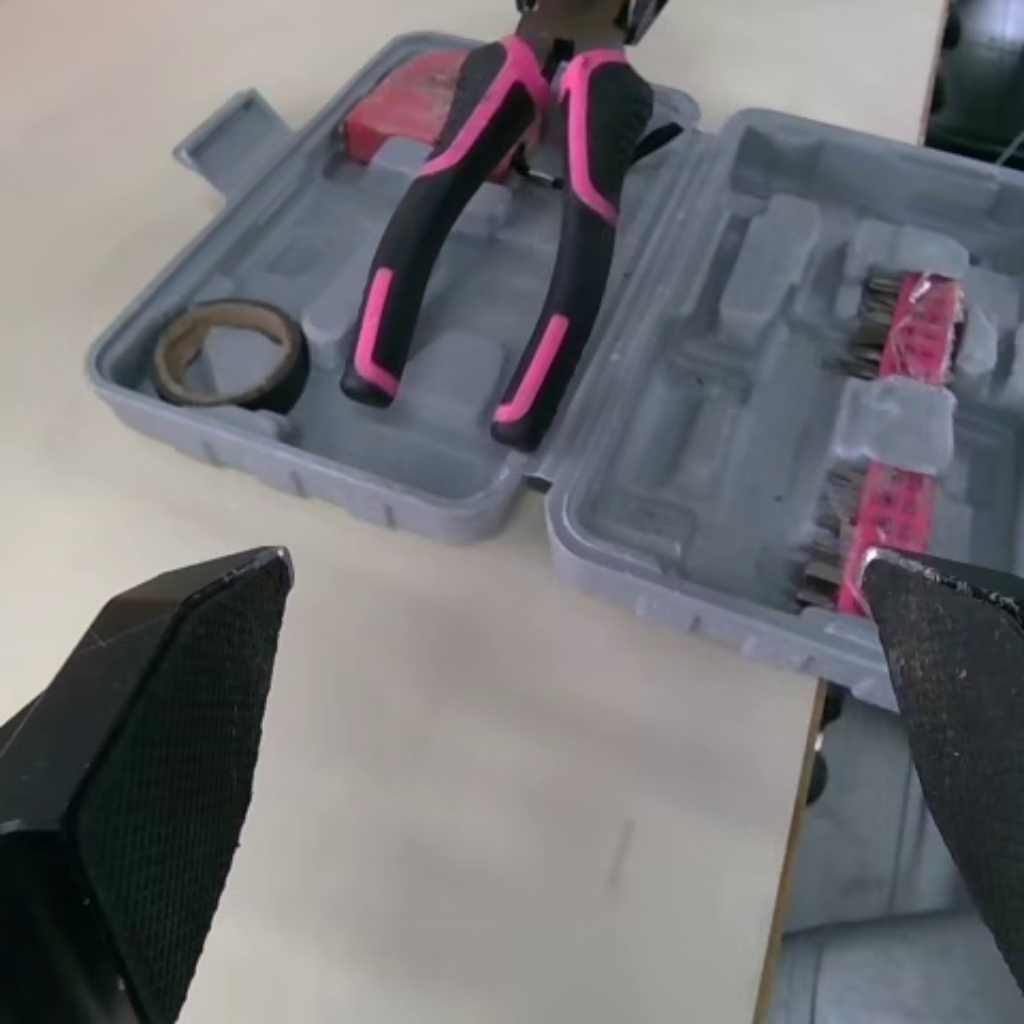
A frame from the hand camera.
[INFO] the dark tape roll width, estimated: 4.2 centimeters
